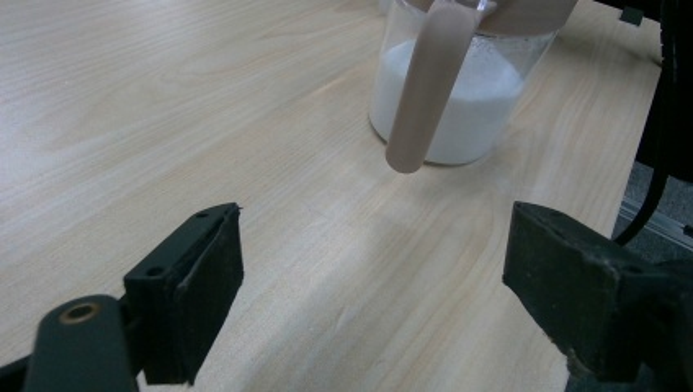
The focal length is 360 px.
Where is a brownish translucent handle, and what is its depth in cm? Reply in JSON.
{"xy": [451, 22], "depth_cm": 11.9}
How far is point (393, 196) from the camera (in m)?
0.181
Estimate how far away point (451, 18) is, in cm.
11.9
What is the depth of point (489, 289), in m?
0.153
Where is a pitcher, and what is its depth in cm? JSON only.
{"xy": [463, 49], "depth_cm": 12.2}
